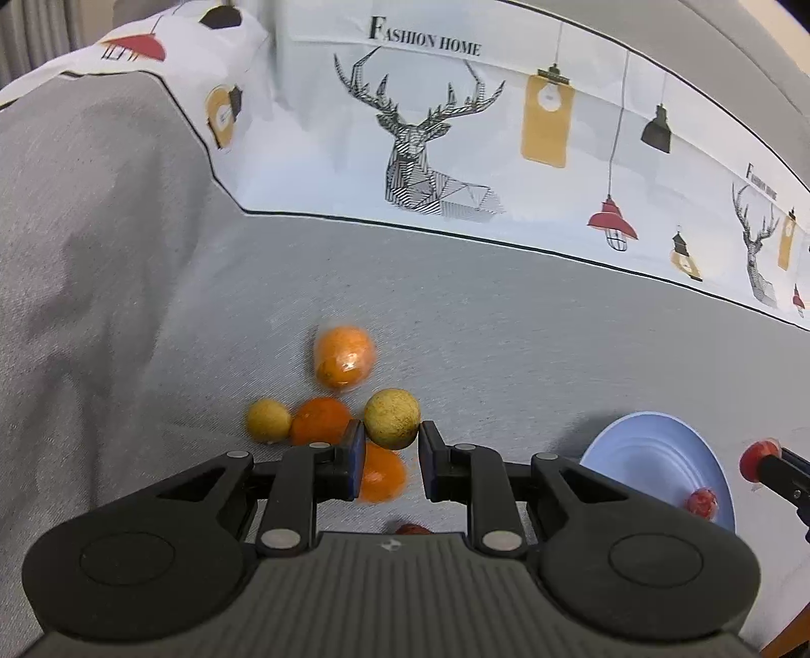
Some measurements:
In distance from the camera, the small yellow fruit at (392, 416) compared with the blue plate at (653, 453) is closer.
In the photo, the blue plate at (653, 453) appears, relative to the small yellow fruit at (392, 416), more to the right.
